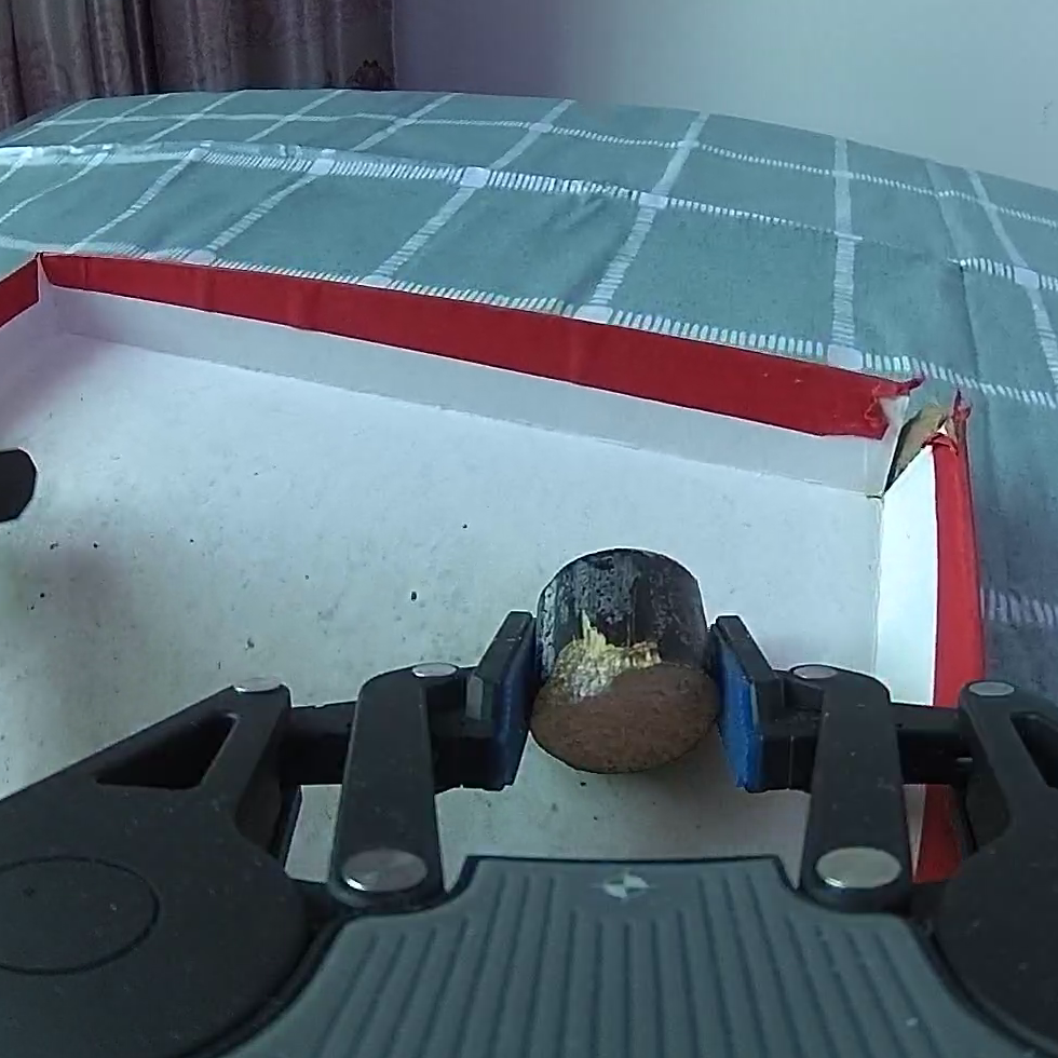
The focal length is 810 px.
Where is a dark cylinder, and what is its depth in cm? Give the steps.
Pixel: (622, 634)
Edges: (538, 660), (710, 660)
Span in pixels = 710 − 538 = 172 px
True span ≈ 2.7 cm
Depth = focal length × true span / span in pixels = 810 × 2.7 / 172 = 12.7 cm
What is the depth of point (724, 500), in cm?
21.4
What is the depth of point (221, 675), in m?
0.162
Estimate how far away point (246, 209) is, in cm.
35.7
